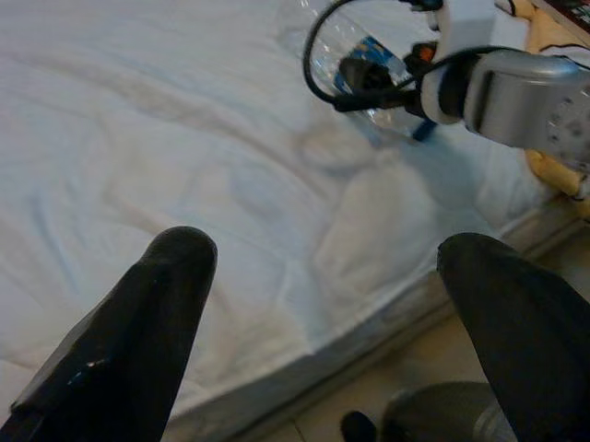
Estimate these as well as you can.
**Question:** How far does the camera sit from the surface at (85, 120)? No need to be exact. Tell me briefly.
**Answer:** I'd estimate 33 cm.

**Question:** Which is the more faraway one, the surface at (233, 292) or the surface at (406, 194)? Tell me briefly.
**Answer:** I think the surface at (406, 194).

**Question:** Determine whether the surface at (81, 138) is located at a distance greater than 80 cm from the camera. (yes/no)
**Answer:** no

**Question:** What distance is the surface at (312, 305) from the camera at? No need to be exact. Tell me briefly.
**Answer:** The camera is 29 cm from the surface at (312, 305).

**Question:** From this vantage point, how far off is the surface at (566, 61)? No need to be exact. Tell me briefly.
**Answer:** It's 23 cm away.

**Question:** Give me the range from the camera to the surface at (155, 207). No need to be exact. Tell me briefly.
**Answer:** Roughly 29 cm from the viewpoint.

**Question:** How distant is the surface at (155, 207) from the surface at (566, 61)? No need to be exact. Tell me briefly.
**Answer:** 30 cm or so.

